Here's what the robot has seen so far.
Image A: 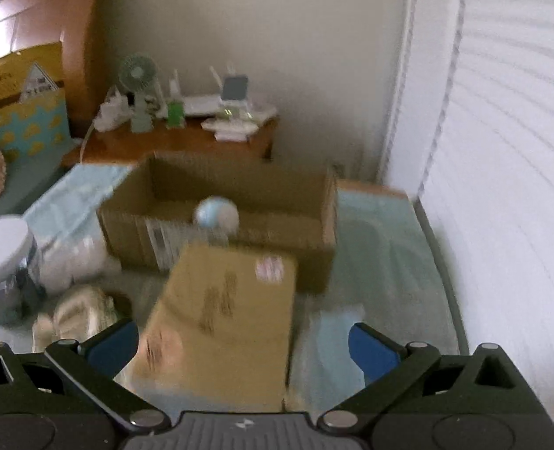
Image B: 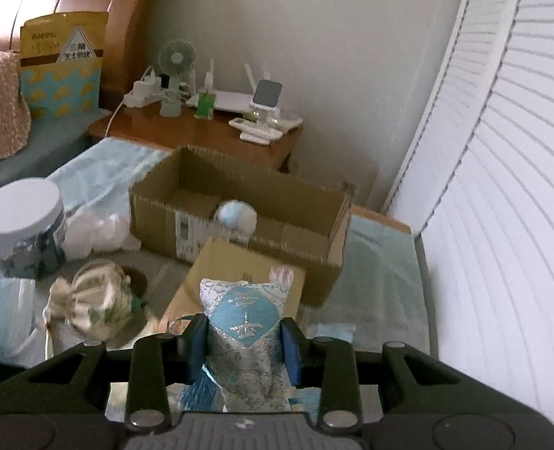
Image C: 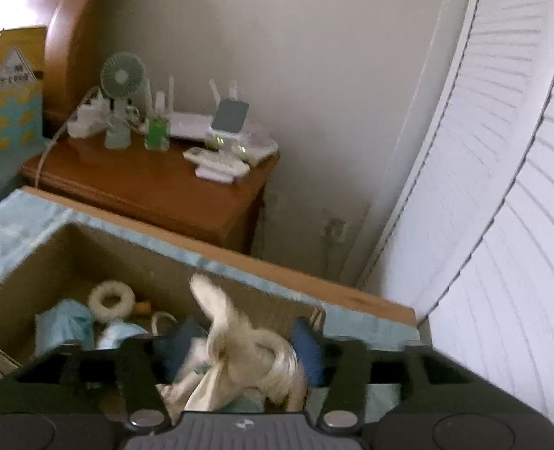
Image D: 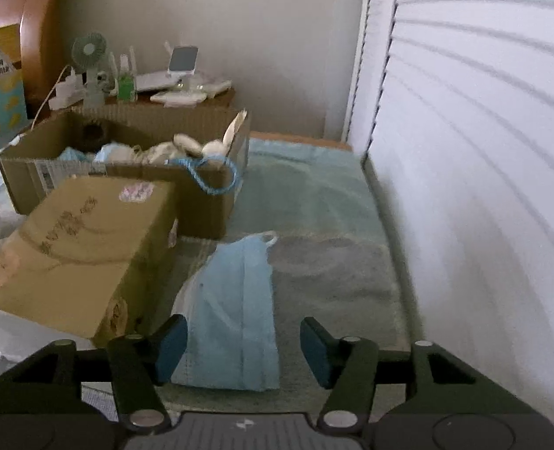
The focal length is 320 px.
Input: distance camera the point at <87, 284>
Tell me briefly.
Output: Maybe 5.3 inches.
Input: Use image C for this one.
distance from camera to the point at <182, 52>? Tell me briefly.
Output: I'd say 29.4 inches.
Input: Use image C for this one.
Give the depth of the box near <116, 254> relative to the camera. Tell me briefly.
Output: Looks like 9.8 inches.
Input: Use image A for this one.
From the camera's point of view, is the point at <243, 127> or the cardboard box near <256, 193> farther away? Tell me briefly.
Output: The point at <243, 127> is farther.
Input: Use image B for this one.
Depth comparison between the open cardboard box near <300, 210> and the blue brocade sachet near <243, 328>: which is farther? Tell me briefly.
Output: The open cardboard box is more distant.
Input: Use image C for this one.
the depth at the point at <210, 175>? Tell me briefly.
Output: Maybe 24.3 inches.
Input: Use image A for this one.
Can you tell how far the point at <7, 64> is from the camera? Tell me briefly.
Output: Roughly 21.6 inches from the viewpoint.
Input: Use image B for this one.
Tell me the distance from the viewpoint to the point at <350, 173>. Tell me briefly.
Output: The depth is 41.4 inches.
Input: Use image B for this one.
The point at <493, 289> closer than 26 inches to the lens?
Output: yes
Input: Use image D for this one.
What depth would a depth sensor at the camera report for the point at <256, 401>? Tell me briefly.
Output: It's roughly 6.0 inches from the lens.
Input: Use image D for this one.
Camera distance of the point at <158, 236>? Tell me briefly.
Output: 7.4 inches or so.
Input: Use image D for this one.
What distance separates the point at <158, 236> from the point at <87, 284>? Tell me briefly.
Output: About 2.4 inches.
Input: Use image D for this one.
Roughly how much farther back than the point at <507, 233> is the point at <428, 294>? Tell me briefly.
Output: Around 3.2 inches, I think.
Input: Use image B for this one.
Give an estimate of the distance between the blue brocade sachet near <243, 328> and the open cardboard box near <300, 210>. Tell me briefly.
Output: It's about 11.9 inches.
